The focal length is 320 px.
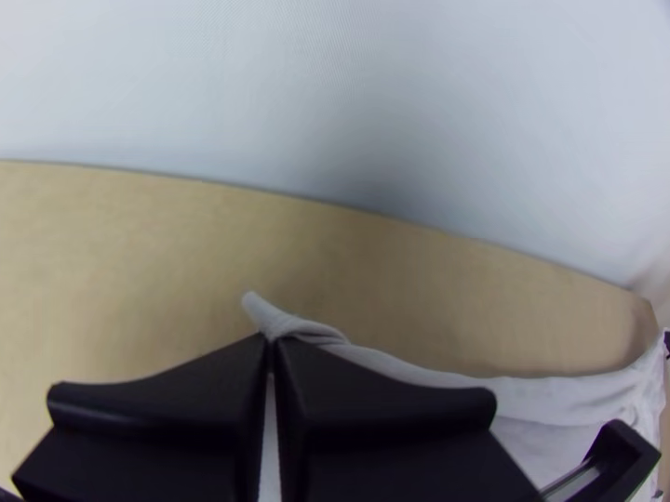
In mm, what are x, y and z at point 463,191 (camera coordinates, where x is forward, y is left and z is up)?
(231, -101, 45)

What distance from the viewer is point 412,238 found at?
0.693 ft

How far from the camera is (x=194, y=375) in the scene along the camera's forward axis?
0.186 ft

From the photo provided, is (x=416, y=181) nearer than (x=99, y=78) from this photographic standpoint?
No

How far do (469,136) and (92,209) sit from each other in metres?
0.231

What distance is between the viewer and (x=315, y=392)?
51 millimetres

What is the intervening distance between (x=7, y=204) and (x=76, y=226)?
5.8 cm

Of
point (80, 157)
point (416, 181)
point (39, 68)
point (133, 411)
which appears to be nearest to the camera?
point (133, 411)

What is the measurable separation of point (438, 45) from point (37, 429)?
0.256 meters

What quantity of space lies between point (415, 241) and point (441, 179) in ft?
0.166

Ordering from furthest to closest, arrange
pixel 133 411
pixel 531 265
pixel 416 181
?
pixel 531 265 → pixel 416 181 → pixel 133 411

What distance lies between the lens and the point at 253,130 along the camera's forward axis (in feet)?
0.551

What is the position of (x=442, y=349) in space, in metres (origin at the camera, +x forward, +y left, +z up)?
(0.169, -0.062, -0.054)

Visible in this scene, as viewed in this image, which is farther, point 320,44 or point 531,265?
point 531,265

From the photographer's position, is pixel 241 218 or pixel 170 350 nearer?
pixel 170 350

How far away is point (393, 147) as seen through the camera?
19.2 centimetres

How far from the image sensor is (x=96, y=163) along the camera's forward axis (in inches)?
6.22

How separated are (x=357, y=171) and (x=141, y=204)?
0.133 metres

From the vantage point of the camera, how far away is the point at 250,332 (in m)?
0.135

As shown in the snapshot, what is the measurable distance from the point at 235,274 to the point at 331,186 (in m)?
0.096

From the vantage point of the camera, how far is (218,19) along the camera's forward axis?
11.1cm

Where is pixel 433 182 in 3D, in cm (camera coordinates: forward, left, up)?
(22.2, -7.2, 4.8)

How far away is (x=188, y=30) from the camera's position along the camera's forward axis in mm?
111
